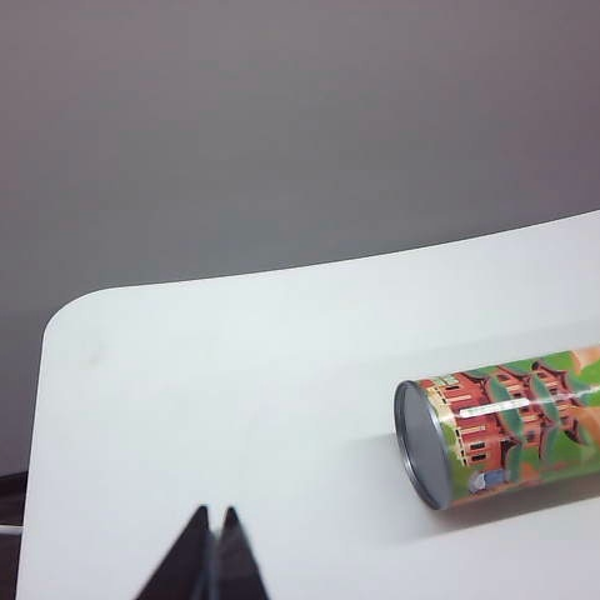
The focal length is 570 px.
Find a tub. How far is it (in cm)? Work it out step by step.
Location: (541, 419)
Opposite edges: (522, 360), (546, 483)
Size in pixels = sqrt((546 - 522)^2 + (483 - 360)^2) = 125 px
Real size ≈ 6.0 cm
Distance from the camera = focal length * real size / size in pixels = 570 * 6.0 / 125 = 27.4 cm
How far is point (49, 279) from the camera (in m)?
0.812
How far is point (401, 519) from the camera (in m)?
0.301
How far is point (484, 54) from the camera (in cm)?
74.0
